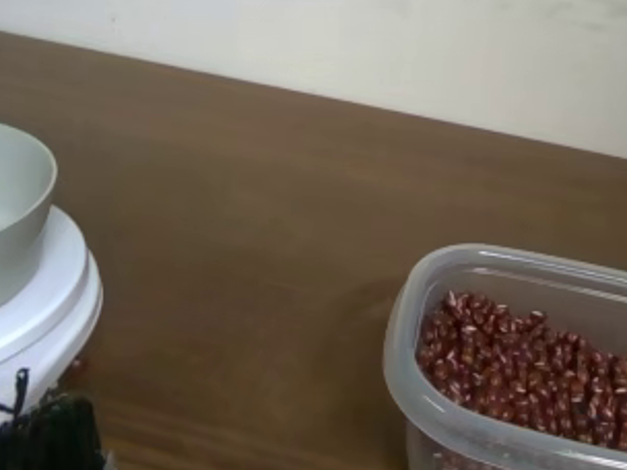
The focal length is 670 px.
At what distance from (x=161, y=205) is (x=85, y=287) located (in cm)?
12.3

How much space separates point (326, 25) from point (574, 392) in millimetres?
427

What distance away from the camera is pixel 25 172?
1.095 ft

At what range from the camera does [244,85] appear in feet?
2.088

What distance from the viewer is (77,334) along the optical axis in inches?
12.92

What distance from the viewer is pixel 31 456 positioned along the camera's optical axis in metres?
0.088

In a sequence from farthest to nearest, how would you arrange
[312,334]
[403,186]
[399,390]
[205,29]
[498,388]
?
1. [205,29]
2. [403,186]
3. [312,334]
4. [498,388]
5. [399,390]

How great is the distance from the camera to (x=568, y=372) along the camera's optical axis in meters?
0.279

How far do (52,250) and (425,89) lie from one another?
14.76 inches

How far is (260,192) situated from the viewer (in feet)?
1.569

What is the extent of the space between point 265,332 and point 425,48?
1.102ft

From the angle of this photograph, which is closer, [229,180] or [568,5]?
[229,180]

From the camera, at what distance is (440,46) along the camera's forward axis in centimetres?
58.0

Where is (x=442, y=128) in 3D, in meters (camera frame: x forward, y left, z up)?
(0.600, -0.119, 0.097)

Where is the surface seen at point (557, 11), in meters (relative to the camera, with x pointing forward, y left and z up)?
(0.535, -0.208, 0.191)

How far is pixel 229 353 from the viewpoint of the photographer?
1.142 feet

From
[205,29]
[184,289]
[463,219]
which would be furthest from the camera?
[205,29]

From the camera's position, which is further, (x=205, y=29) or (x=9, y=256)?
(x=205, y=29)

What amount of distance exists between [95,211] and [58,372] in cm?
14.7

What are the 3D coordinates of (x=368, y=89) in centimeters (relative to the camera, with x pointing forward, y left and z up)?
(62.2, -5.2, 13.6)

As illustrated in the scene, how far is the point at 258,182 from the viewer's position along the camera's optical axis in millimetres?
492

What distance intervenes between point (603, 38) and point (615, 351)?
339mm

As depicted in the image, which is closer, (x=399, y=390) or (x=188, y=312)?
(x=399, y=390)
